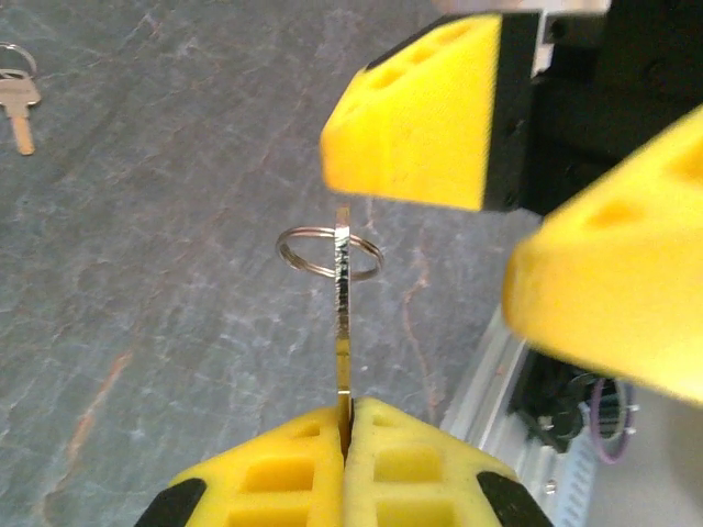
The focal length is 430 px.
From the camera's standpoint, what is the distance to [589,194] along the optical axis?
0.060m

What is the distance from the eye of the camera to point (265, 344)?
0.271m

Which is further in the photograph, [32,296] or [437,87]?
[32,296]

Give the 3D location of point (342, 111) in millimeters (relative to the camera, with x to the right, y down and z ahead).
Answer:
(-1, -40, 113)

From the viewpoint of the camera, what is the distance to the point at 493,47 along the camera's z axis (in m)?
0.118

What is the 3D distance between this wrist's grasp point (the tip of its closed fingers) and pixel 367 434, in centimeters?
2.0

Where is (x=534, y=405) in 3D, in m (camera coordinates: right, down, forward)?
(0.160, 0.120, 0.365)

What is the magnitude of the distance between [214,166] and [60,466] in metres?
0.192

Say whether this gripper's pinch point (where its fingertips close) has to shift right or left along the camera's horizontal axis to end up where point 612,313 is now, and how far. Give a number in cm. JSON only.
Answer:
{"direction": "right", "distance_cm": 3.3}

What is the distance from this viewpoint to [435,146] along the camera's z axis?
12.3 centimetres

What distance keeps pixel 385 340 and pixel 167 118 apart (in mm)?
217

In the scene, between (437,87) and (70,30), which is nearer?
(437,87)

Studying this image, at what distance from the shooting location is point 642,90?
4.28 inches

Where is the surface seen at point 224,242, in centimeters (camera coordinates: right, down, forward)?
(-7.9, -1.5, 28.0)

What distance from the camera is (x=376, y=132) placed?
0.366 feet

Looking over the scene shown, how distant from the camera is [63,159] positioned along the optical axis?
0.244 metres

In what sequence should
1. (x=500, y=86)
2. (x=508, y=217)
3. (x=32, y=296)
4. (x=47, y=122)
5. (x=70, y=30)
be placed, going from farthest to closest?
(x=508, y=217) > (x=70, y=30) > (x=47, y=122) > (x=32, y=296) > (x=500, y=86)

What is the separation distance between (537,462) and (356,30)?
1.429 ft

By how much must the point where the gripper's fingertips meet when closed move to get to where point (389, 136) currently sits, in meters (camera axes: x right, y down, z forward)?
(0.010, -0.068, 0.021)

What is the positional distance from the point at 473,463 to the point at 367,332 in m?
0.251

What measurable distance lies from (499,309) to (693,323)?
1.196 feet

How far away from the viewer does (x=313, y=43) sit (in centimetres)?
39.2

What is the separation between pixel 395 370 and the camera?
1.038 ft

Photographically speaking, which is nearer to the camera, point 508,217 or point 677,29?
point 677,29

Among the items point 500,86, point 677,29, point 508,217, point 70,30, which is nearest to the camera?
point 677,29

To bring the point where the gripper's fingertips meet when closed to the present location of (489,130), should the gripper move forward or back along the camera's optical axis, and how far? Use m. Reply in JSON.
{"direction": "forward", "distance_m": 0.037}

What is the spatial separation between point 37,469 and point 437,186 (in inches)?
8.41
